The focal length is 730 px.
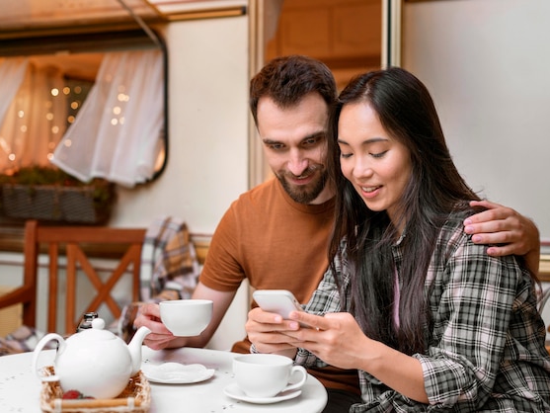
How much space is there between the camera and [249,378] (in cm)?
151

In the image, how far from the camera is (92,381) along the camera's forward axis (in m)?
1.41

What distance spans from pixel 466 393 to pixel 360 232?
1.80ft

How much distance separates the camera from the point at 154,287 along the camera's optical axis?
12.0 ft

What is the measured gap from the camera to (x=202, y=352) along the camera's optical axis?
2.00 metres

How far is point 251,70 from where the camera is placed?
3.41 metres

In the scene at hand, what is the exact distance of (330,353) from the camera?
1549mm

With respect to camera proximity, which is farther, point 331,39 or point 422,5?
point 331,39

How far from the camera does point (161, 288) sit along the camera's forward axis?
367 centimetres

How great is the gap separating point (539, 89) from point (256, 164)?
130 cm

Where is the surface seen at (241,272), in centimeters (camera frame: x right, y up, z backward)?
(-11, -22, -250)

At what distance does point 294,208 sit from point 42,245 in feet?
7.57

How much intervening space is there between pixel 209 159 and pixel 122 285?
2.88 feet

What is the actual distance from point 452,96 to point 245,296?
4.79 feet

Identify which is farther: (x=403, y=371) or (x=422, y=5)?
(x=422, y=5)

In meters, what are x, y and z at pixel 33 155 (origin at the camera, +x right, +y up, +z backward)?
(-1.40, 0.29, -4.23)

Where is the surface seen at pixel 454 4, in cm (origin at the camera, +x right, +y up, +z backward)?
(80, 90, -324)

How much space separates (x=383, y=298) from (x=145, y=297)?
2.05 meters

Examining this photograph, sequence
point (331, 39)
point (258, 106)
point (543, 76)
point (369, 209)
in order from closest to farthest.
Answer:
point (369, 209) → point (258, 106) → point (543, 76) → point (331, 39)

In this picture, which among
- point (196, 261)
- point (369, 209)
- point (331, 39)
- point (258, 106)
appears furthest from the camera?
point (331, 39)

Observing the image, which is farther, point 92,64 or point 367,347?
point 92,64

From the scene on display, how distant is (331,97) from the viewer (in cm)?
235

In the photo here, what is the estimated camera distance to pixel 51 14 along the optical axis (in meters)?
3.71
